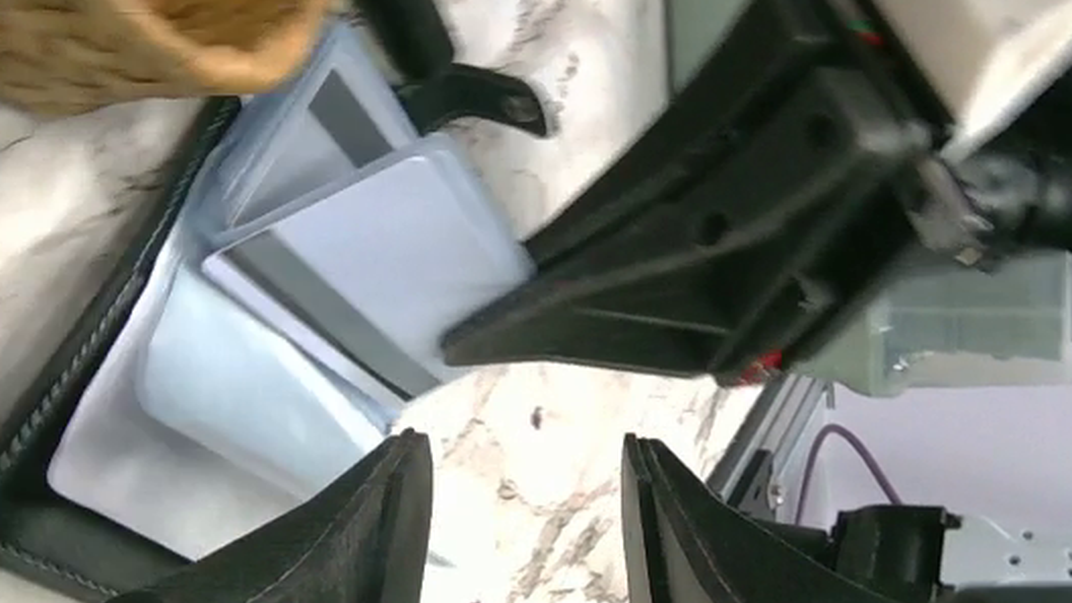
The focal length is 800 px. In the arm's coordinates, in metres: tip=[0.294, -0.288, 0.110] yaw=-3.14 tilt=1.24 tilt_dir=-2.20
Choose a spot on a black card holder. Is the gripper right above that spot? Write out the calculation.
Black card holder: pixel (7, 516)
Spot straight below the gripper: (244, 433)
Offset right in the picture: about -0.048 m
Offset up in the picture: about -0.013 m
Picture right, in the arm's axes = (cos(yaw), sin(yaw)) = (cos(-3.14), sin(-3.14)) = (-1.000, -0.002)
Picture up, in the arm's axes = (-sin(yaw), cos(yaw)) = (0.002, -1.000)
Move = offset right * picture right + offset up * picture up = -0.048 * (-1.000, -0.002) + (-0.013) * (0.002, -1.000) = (0.048, 0.013) m
Target = tip + move = (0.294, -0.288) + (0.048, 0.013) = (0.342, -0.275) m
Length of the move = sqrt(0.048^2 + 0.013^2) = 0.050 m
Lined up (within 0.02 m)? 0.050 >= 0.02, so no
